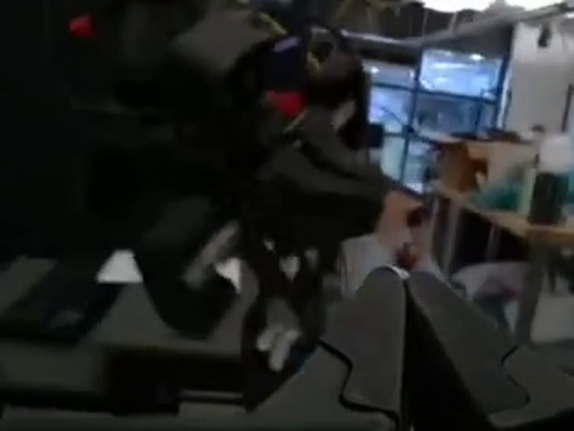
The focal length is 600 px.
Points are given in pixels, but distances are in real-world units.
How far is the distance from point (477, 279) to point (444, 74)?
209.1 centimetres

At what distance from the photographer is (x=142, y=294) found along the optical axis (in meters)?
1.148

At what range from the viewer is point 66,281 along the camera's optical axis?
128.9 cm

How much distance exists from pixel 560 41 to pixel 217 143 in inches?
195.76

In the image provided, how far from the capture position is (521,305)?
2.549m

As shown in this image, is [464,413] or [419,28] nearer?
[464,413]

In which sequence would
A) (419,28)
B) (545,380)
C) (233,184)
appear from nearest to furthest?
(545,380), (233,184), (419,28)

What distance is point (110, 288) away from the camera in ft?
4.057

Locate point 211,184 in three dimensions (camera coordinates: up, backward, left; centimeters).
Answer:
(1.6, -30.5, 3.7)

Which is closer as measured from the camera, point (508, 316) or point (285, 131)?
point (285, 131)

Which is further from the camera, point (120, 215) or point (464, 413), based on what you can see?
point (120, 215)

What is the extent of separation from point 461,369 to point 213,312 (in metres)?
0.229

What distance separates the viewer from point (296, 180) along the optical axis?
285 millimetres

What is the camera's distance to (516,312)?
2629 millimetres

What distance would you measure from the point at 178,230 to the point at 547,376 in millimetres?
210

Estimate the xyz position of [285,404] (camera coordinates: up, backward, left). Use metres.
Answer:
(-0.020, -0.063, 0.000)

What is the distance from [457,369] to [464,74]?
4.950 m

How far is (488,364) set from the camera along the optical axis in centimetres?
6.8

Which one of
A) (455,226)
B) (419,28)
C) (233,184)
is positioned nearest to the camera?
(233,184)

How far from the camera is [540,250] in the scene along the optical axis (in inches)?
93.88

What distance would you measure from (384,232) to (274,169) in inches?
2.37

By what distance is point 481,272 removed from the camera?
325.1 cm

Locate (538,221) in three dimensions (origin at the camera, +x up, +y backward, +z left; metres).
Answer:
(-0.024, -2.437, -1.062)
